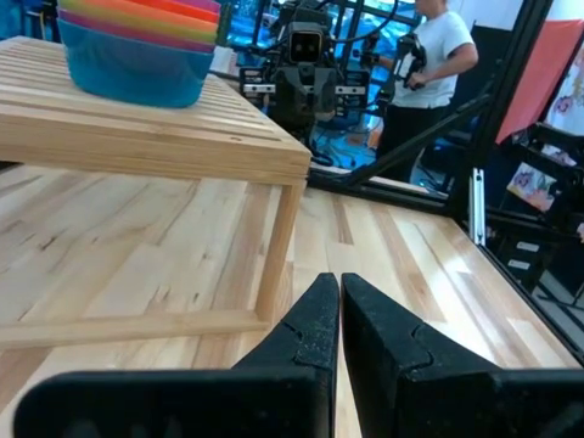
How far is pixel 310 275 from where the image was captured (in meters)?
0.489

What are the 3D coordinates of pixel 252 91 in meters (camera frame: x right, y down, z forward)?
(-0.055, -0.179, 0.558)

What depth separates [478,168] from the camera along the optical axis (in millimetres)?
782

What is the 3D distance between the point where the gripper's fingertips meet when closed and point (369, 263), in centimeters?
45.6

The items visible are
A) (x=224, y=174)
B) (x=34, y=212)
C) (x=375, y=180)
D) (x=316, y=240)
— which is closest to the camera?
(x=224, y=174)

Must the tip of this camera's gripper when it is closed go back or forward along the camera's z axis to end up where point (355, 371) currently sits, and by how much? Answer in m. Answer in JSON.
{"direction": "back", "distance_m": 0.023}

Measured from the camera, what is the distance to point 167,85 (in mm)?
320

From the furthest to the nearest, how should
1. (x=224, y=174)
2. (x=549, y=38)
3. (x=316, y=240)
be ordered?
(x=549, y=38), (x=316, y=240), (x=224, y=174)

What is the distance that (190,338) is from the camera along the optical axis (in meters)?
0.341

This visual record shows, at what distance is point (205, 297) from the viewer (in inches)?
15.78

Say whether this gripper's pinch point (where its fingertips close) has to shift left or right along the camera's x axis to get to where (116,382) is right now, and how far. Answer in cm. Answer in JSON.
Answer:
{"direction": "left", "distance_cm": 2.9}

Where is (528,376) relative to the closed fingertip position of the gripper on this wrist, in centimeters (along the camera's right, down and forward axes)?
(0.8, -0.6, -7.5)

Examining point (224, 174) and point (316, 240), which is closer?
point (224, 174)

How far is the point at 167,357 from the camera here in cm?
31.7

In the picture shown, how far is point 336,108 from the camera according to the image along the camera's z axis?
0.582 m

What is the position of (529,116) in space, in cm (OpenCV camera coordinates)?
(206.1, -89.1, 333.6)

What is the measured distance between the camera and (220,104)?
1.308 feet

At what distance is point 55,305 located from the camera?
1.124 feet

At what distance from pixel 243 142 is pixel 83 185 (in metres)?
0.404

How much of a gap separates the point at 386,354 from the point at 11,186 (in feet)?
2.010

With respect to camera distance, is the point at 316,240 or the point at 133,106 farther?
the point at 316,240

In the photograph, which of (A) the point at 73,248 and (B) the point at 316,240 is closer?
(A) the point at 73,248

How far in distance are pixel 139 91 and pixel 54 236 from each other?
0.230m

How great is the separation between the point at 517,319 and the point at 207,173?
44.7 cm

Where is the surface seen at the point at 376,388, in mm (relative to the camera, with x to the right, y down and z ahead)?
(15, 31, 71)

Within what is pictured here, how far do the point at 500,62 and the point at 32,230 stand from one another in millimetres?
789

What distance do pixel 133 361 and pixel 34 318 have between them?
0.095 meters
